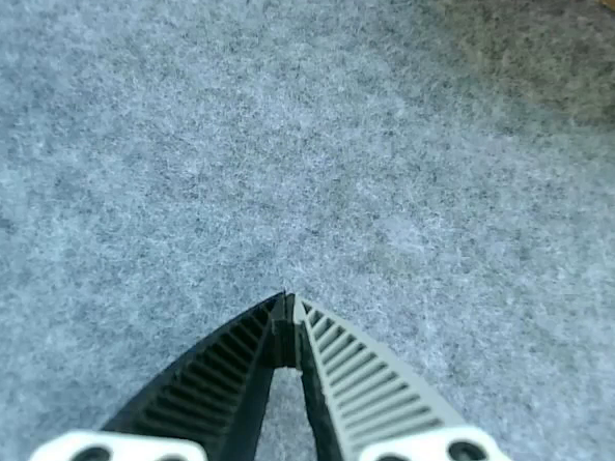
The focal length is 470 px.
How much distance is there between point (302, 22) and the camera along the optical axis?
0.134 metres

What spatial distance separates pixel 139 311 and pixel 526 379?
4.41 inches

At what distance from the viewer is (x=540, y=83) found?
0.143 m

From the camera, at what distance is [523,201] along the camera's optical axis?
0.453 feet

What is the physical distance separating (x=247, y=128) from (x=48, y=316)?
0.239ft

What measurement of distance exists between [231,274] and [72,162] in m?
0.052

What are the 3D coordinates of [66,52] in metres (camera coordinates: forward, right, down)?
(0.128, -0.065, -0.048)

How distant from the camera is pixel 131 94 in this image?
0.128 m

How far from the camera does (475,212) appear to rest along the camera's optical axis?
13.7cm

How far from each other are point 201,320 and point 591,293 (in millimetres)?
113

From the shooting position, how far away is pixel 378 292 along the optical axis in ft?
0.441

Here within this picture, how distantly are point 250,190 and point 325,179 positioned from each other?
21 millimetres

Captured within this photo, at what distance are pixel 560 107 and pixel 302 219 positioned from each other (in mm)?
86

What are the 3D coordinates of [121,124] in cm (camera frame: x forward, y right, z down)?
(12.8, -5.0, -2.9)

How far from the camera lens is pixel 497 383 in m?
0.137

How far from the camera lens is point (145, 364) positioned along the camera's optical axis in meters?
0.128

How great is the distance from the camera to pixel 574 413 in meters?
0.138

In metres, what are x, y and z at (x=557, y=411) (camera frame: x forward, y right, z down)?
(0.139, 0.073, 0.053)
